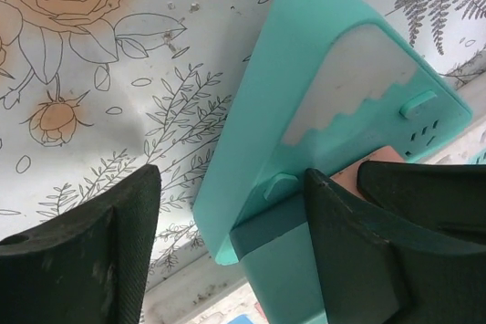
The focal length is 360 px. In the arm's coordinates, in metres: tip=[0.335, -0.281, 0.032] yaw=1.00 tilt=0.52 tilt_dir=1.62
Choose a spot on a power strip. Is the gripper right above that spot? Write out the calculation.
Power strip: at (203, 297)
Where the gripper would land: (230, 173)
Gap right in the image ≈ -0.015 m
Gap up in the image ≈ -0.088 m
Image right, in the arm's axes = (cos(yaw), sin(yaw)) = (cos(1.00), sin(1.00)) = (0.540, 0.841)
Image up, in the arm's axes = (-sin(yaw), cos(yaw)) = (-0.841, 0.540)
Move = gap right × image right + gap up × image up = -0.015 × (0.540, 0.841) + (-0.088) × (-0.841, 0.540) = (0.066, -0.060) m
Goal = tip + move = (0.335, -0.281) + (0.066, -0.060) = (0.401, -0.341) m
Length of the move = √(0.066² + (-0.060)²) = 0.089 m
Lined up (within 0.02 m)? 0.089 ≥ 0.02, so no
